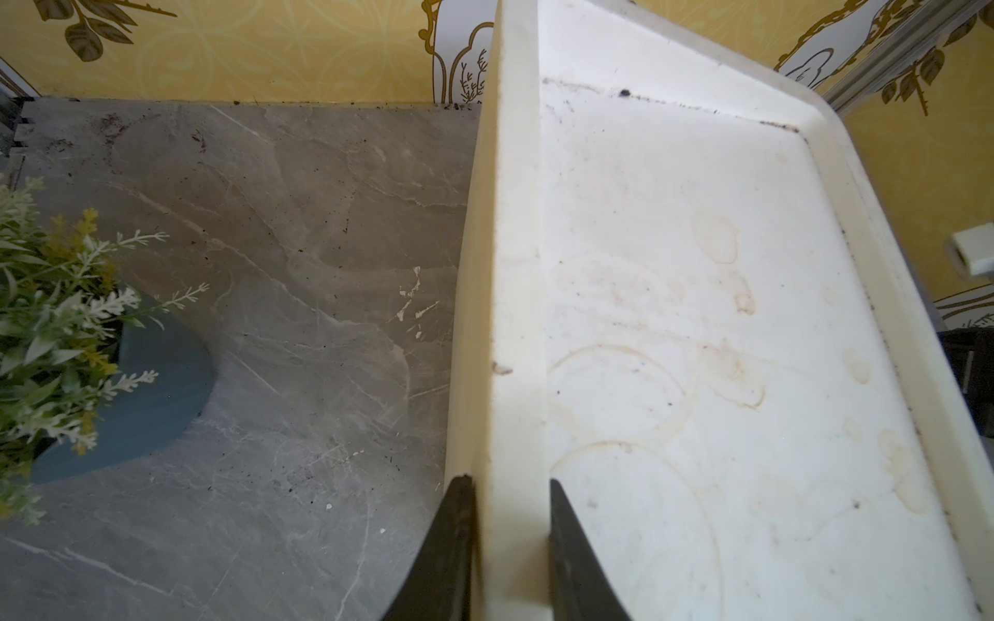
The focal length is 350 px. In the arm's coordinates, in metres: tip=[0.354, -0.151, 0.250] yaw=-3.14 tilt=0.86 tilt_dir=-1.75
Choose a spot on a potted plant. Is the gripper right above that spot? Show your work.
Potted plant: pixel (94, 354)
Where the gripper would land: (497, 499)
Error right in the image ~ -0.186 m
Error up in the image ~ 0.054 m
Image right, in the arm's axes = (cos(yaw), sin(yaw)) = (cos(-3.14), sin(-3.14)) = (-1.000, -0.002)
Image up, in the arm's axes = (-sin(yaw), cos(yaw)) = (0.002, -1.000)
Move = error right * image right + error up * image up = -0.186 * (-1.000, -0.002) + 0.054 * (0.002, -1.000) = (0.186, -0.054) m
Target = tip + move = (0.354, -0.151) + (0.186, -0.054) = (0.540, -0.205) m
Length of the move = sqrt(0.186**2 + (-0.054)**2) = 0.194 m
Lined up (within 0.02 m)? 0.194 >= 0.02, so no
